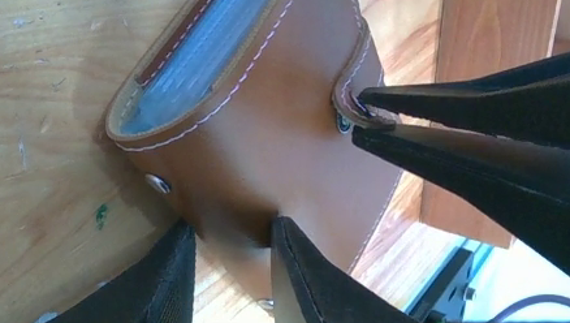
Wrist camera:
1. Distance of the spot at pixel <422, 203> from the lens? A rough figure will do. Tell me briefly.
The camera is 13 in from the spot at pixel <422, 203>.
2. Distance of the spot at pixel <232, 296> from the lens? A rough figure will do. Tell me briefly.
The camera is 7 in from the spot at pixel <232, 296>.
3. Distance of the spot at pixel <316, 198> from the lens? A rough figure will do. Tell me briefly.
The camera is 6 in from the spot at pixel <316, 198>.
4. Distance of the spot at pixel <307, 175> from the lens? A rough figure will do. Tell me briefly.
The camera is 6 in from the spot at pixel <307, 175>.
